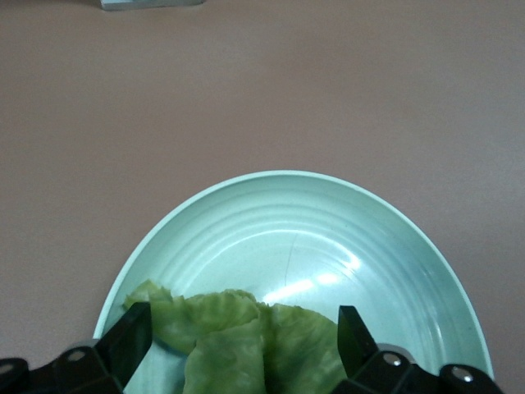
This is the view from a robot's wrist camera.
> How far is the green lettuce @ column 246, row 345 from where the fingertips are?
The gap is 1.7 centimeters.
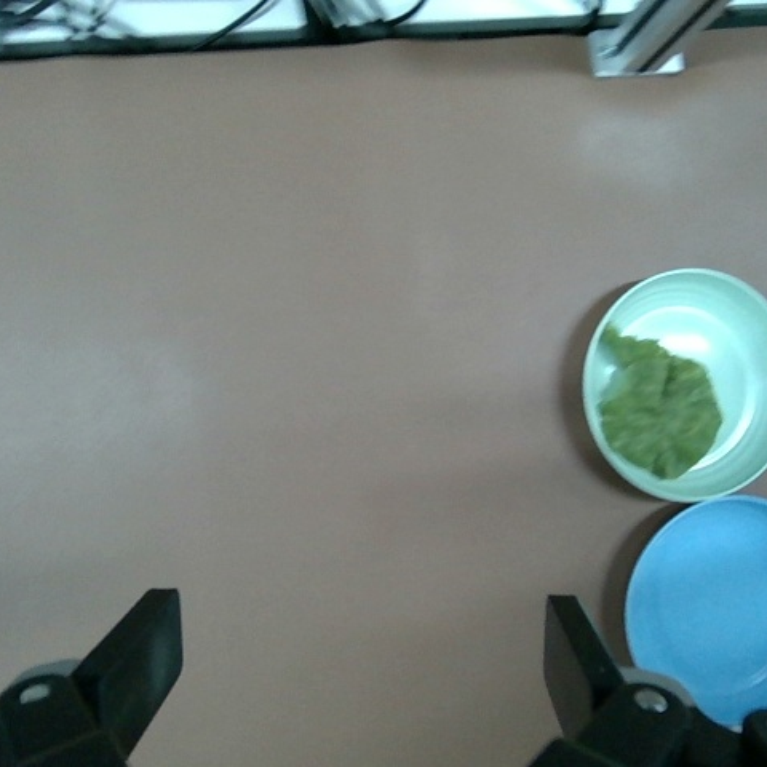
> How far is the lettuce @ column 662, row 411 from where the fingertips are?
The gap is 43.9 centimeters.
